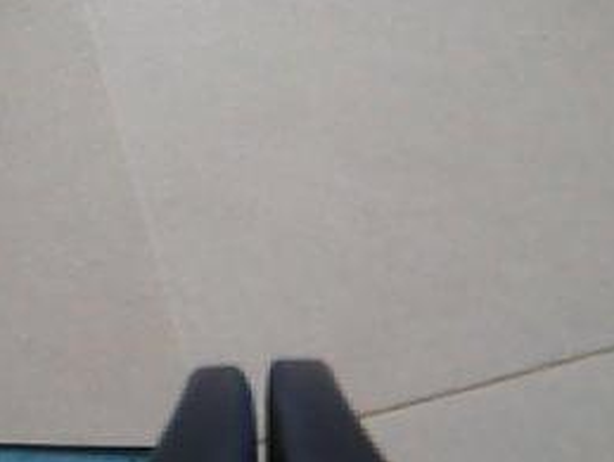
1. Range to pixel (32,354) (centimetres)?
25.2 cm
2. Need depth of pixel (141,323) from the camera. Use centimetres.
25.8 cm
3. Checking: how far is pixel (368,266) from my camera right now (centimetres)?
26.3 cm
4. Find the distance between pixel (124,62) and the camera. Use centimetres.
27.9 cm
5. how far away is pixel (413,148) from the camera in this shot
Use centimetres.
27.8 cm
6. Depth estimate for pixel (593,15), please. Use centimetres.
30.1 cm
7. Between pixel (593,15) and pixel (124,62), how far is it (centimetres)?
12.0 cm
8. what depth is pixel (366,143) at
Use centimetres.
27.7 cm
